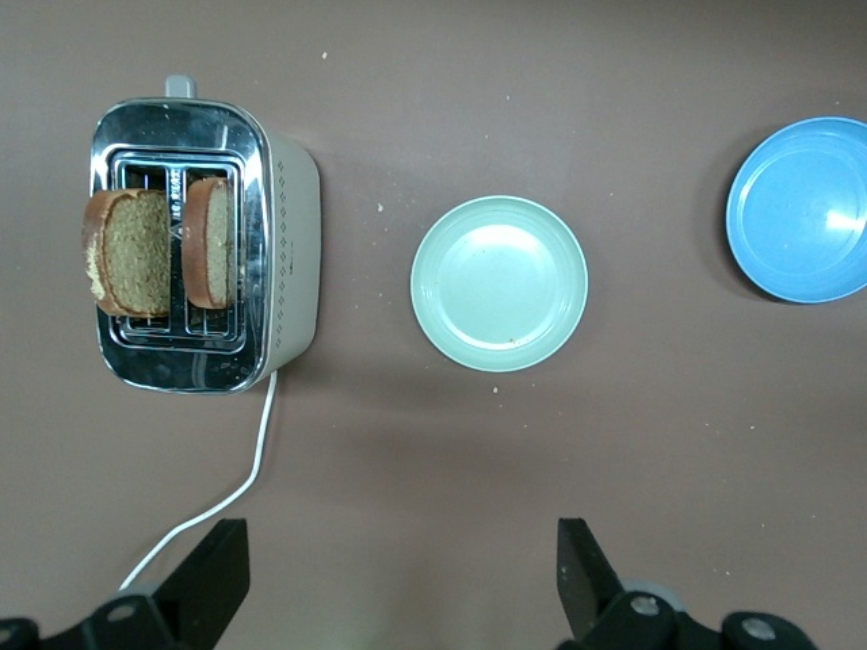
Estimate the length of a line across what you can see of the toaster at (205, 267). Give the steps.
Real size ≈ 24.2 cm
Edges: (205, 100), (205, 392)
Size in pixels = 392 − 100 = 292 px
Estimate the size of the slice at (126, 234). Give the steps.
Real size ≈ 9.9 cm
Edges: (126, 190), (126, 314)
Size in pixels = 314 − 190 = 124 px
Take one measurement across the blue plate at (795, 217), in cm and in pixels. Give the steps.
Real size ≈ 19.4 cm
Edges: (796, 123), (796, 301)
Size in pixels = 301 − 123 = 178 px
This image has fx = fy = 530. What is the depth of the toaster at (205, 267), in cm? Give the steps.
Depth = focal length × real size / size in pixels = 530 × 24.2 / 292 = 43.9 cm
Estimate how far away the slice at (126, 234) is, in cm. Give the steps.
Depth = focal length × real size / size in pixels = 530 × 9.9 / 124 = 42.3 cm
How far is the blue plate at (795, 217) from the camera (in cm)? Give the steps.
Depth = focal length × real size / size in pixels = 530 × 19.4 / 178 = 57.8 cm
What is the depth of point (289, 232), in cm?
48.5
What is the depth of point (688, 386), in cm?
62.3
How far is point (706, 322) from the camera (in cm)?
61.1
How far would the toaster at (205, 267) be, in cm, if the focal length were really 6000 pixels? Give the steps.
Depth = focal length × real size / size in pixels = 6000 × 24.2 / 292 = 497.3 cm
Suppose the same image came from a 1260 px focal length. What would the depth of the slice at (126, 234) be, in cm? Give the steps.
Depth = focal length × real size / size in pixels = 1260 × 9.9 / 124 = 100.6 cm
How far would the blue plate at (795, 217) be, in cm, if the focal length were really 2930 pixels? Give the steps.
Depth = focal length × real size / size in pixels = 2930 × 19.4 / 178 = 319.3 cm
